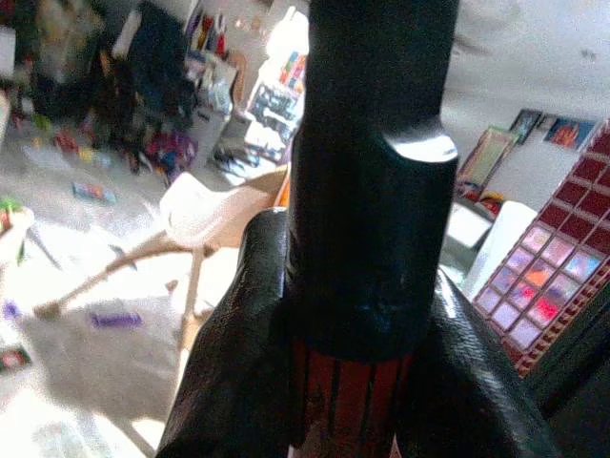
Question: Between the spot at pixel column 585, row 191 and the spot at pixel column 407, row 364, how far is it?
A. 0.84 meters
B. 1.38 meters
C. 2.27 meters
D. 0.51 meters
Answer: A

Question: Estimate the camera's range to the spot at pixel column 459, row 300.
A. 0.27 meters
B. 0.07 meters
C. 0.13 meters
D. 0.03 meters
Answer: B

Question: Determine whether the spot at pixel column 407, row 364 is positioned at a distance of less than 0.1 meters from the camera.
A. Yes
B. No
Answer: A

Question: What distance separates the spot at pixel column 30, row 399 from the spot at pixel column 52, row 385?
A. 0.25 meters
B. 0.13 meters
C. 0.07 meters
D. 0.03 meters
Answer: C

Question: Which one's nearer, the spot at pixel column 30, row 399 or the spot at pixel column 376, row 426?
A. the spot at pixel column 376, row 426
B. the spot at pixel column 30, row 399
Answer: A

